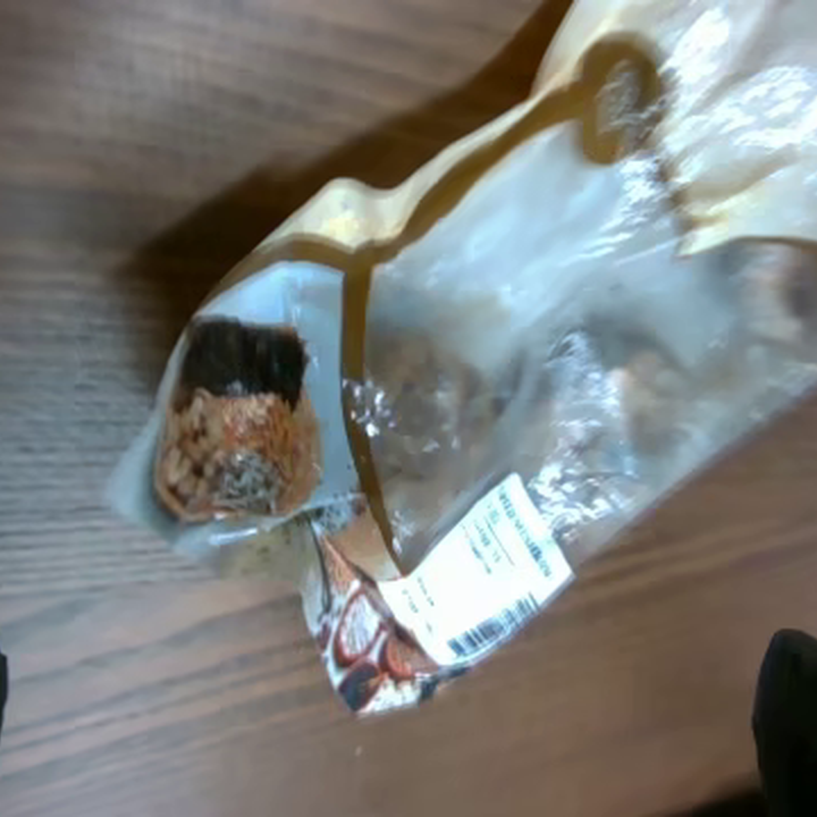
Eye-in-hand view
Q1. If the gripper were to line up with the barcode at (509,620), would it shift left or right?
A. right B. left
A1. A

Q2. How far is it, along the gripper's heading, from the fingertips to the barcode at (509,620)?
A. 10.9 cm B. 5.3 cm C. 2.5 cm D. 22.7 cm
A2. B

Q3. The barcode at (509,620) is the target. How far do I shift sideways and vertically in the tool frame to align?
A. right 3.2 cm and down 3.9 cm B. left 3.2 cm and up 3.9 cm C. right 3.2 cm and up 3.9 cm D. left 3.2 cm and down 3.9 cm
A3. A

